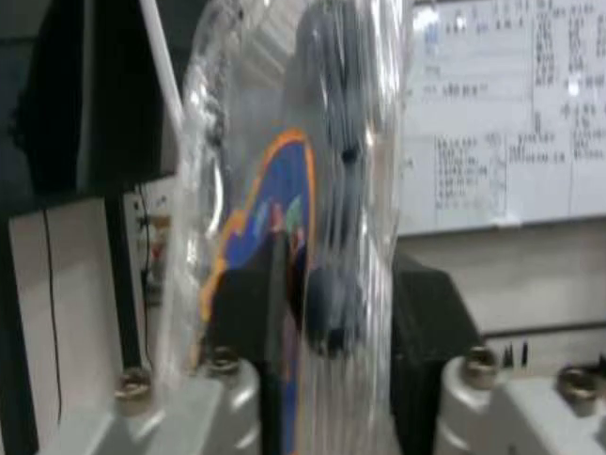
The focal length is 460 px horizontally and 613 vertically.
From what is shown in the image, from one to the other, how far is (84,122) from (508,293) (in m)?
2.586

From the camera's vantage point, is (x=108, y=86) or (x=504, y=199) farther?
(x=504, y=199)

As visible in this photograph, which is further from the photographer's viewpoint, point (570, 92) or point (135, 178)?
point (570, 92)

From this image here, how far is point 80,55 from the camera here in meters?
0.840

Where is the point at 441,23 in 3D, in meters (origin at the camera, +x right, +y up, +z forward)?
(0.710, 0.786, 2.393)

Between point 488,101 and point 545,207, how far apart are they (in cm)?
54.3

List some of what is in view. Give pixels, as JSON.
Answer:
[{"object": "clear clamshell", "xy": [305, 218]}]

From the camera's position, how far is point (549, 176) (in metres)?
2.483

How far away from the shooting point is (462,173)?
247.0cm

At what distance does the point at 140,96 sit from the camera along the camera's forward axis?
3.515 feet

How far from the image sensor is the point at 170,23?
1029mm

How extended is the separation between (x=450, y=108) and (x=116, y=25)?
188.2cm

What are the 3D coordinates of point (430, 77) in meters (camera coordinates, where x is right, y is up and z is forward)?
(0.666, 0.584, 2.421)

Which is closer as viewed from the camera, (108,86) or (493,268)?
(108,86)

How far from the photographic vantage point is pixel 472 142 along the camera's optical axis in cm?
245.2

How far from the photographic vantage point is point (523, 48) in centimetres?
240.3

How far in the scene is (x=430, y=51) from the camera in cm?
240.8

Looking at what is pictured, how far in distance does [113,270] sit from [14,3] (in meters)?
0.558
